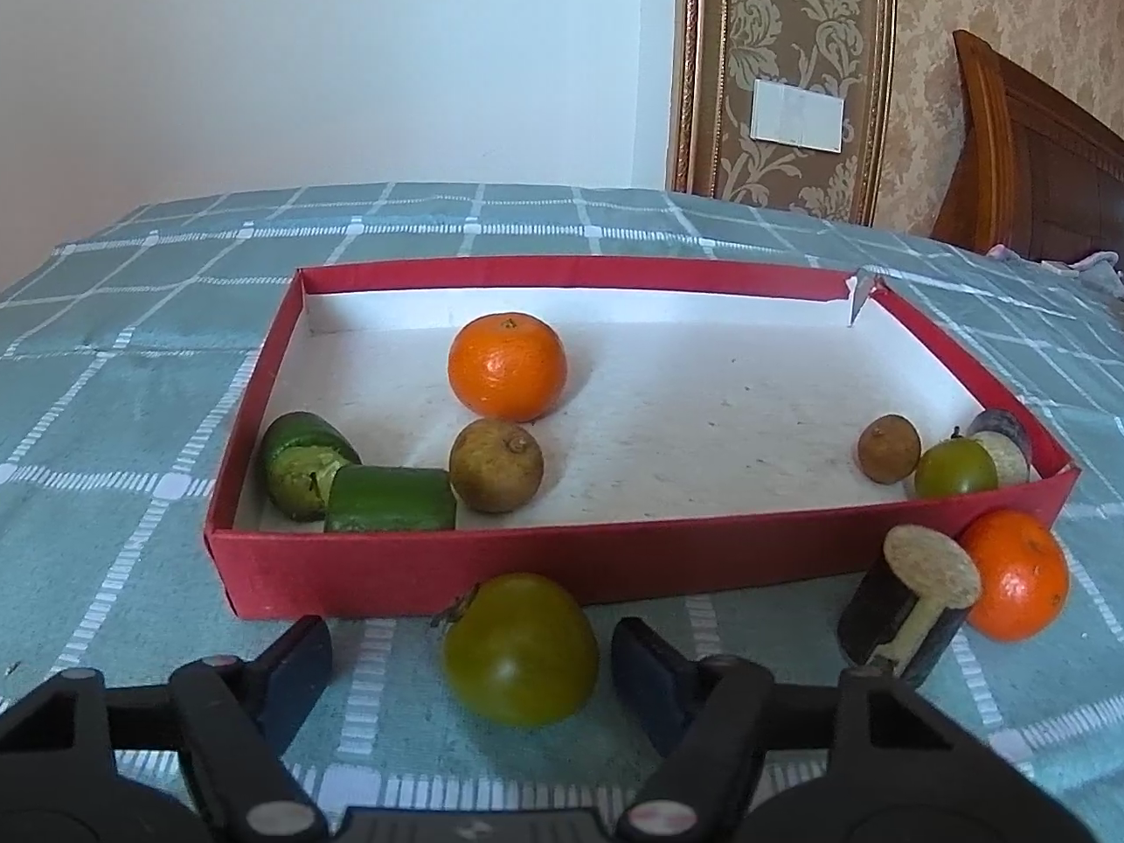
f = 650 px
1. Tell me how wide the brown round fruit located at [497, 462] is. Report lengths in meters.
0.028 m.
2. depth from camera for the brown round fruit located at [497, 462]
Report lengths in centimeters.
18.8 cm.
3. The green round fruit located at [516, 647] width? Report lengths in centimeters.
3.4 cm.
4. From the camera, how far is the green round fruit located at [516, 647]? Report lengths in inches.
5.3 in.
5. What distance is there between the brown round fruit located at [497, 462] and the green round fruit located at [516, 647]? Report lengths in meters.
0.068 m.
